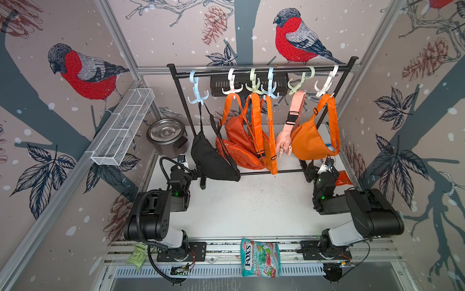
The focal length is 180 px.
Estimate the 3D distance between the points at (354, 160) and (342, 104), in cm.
35.5
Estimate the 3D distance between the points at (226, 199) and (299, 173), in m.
0.430
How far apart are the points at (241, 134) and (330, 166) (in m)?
0.414
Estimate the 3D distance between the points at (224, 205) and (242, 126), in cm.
40.2
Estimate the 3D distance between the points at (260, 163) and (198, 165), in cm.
30.9
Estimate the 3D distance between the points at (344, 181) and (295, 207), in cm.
31.3
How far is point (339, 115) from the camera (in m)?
1.177
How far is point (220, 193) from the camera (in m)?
0.924
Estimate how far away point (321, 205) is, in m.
0.704
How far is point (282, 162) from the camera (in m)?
1.035
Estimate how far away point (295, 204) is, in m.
0.874
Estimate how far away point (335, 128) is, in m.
0.826
